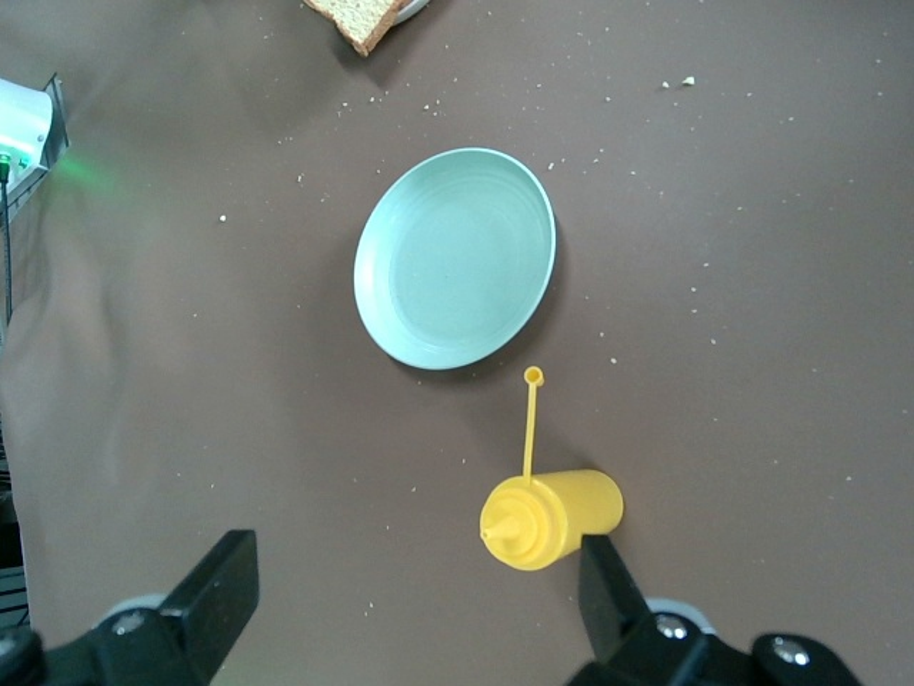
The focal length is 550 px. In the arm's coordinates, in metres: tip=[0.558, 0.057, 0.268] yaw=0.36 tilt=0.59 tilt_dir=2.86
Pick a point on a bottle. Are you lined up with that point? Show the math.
Bottle: pixel (550, 519)
Going straight down, the gripper lands at: (572, 511)
Error right in the picture ≈ -0.004 m
Error up in the picture ≈ -0.003 m
Picture right, in the arm's axes = (cos(yaw), sin(yaw)) = (cos(0.36), sin(0.36)) = (0.936, 0.352)
Picture up, in the arm's axes = (-sin(yaw), cos(yaw)) = (-0.352, 0.936)
Move = error right · picture right + error up · picture up = -0.004 · (0.936, 0.352) + (-0.003) · (-0.352, 0.936) = (-0.003, -0.004) m
Goal = tip + move = (0.558, 0.057) + (-0.003, -0.004) = (0.555, 0.053) m
Distance to move = √((-0.003)² + (-0.004)²) = 0.005 m
Lined up (within 0.02 m)? 0.005 < 0.02, so yes
